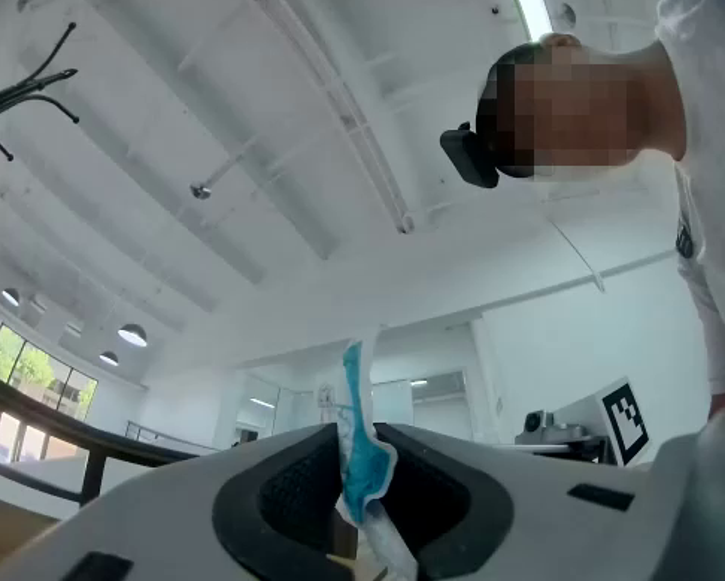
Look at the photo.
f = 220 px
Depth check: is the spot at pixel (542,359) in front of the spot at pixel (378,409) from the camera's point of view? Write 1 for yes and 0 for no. 1
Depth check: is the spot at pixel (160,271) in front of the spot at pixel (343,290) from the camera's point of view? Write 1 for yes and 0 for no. 0
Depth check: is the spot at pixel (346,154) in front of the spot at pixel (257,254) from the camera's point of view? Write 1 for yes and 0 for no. 1
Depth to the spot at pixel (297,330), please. 317 centimetres
